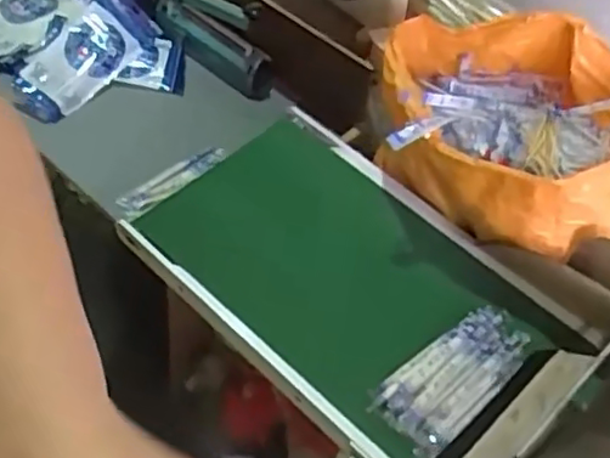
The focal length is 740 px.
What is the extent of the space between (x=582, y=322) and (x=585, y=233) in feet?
0.46

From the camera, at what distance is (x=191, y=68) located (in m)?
1.65

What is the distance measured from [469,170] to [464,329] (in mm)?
237

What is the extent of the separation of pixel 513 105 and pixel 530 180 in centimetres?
27.9

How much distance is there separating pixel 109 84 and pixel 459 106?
730mm

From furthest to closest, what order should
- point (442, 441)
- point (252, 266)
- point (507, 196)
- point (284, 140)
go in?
point (284, 140) → point (252, 266) → point (507, 196) → point (442, 441)

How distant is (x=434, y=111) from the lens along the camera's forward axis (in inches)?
45.95

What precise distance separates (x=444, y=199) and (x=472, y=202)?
7.1cm

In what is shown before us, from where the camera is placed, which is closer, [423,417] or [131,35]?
[423,417]

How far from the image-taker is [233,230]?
1.32 metres

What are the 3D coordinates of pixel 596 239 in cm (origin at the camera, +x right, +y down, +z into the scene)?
(42.6, 1.6, 113.2)

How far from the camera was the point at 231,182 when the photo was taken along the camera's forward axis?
1369mm

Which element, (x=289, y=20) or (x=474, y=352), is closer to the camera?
(x=474, y=352)

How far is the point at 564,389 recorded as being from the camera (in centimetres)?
101.3

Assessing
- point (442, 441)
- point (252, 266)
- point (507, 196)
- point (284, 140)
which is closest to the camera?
point (442, 441)

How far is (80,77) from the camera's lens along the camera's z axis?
151.1 cm

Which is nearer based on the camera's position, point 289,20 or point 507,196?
point 507,196

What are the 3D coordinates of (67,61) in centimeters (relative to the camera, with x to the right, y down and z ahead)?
(-49.4, -34.9, 151.1)

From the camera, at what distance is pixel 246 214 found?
1.34 m

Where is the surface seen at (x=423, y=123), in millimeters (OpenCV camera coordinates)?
(181, -163, 1165)

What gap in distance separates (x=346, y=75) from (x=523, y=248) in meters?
0.53

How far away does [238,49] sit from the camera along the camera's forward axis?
1.56 m

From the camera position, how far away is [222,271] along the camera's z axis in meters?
1.29
